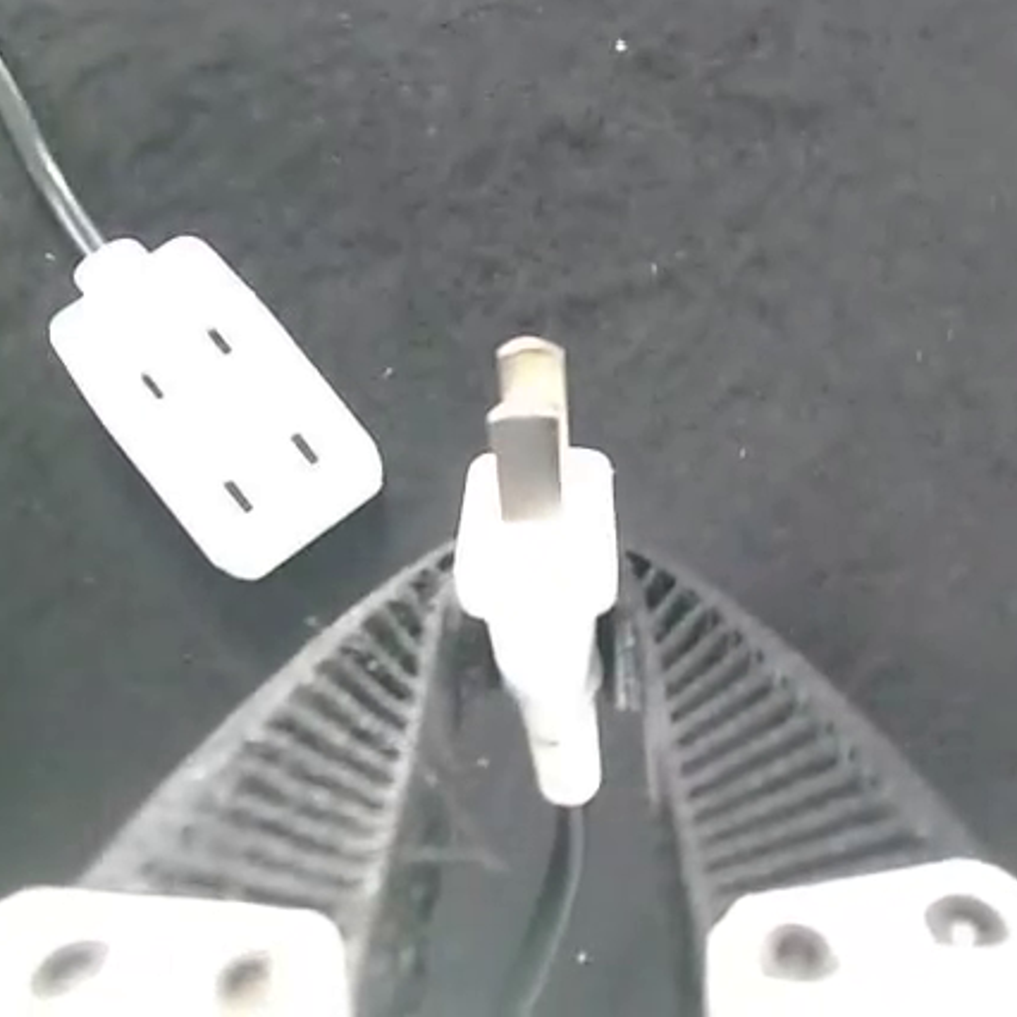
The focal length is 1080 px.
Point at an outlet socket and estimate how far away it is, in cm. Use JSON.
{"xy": [218, 430], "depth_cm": 17.0}
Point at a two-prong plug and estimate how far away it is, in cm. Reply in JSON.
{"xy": [538, 521], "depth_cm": 11.4}
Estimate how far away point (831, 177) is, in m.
0.21
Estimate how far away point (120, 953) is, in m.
0.07
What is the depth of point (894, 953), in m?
0.07
